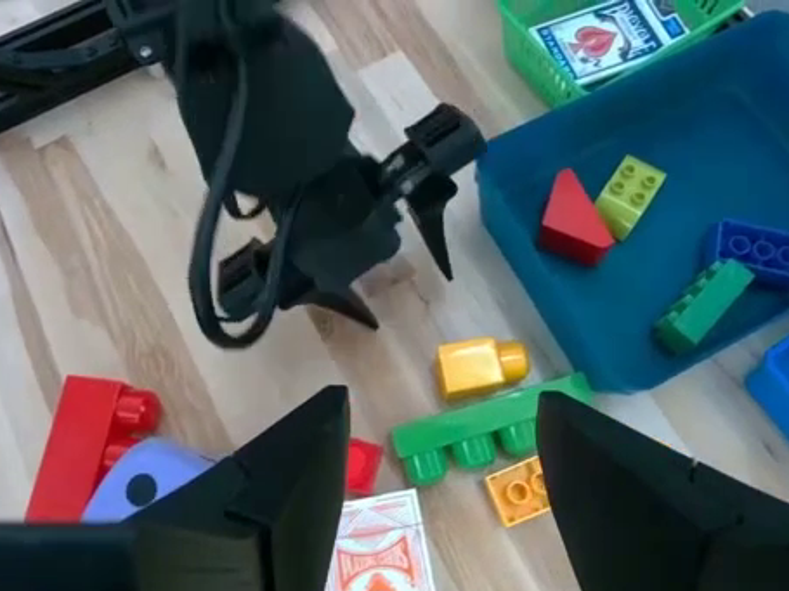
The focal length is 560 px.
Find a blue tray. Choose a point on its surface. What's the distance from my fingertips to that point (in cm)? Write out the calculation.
Where the fingertips would meet: at (444, 410), depth ~ 10.9 cm
Blue tray: at (784, 155), depth ~ 42.8 cm
Ahead = object depth - fingertip depth = 42.8 - 10.9 = 31.9 cm
Right of the fingertips ~ 29.3 cm
Down from the fingertips ~ -14.1 cm
Distance = sqrt(ahead**2 + right**2 + down**2) = sqrt(31.9**2 + 29.3**2 + (-14.1)**2) = 45.6 cm
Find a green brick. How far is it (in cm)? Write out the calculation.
Location: (720, 285)
Edge pixels: (664, 347), (740, 263)
Apparent size = sqrt((740 - 664)**2 + (347 - 263)**2) = 113 px
Actual size ~ 7.3 cm
Depth = focal length * actual size / apparent size = 560 * 7.3 / 113 = 36.2 cm
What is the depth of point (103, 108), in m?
0.473
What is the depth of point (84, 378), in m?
0.369
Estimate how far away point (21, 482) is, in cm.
38.0
